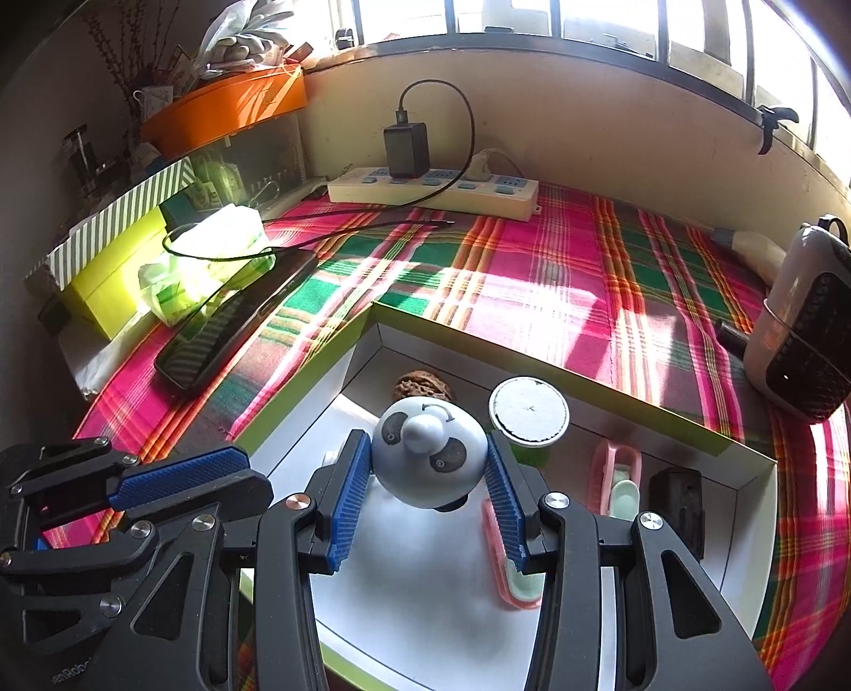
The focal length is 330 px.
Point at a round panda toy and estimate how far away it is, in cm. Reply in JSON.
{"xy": [430, 447], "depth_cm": 10.6}
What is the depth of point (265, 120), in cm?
31.5
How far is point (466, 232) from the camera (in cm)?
29.0
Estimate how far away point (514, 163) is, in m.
0.369
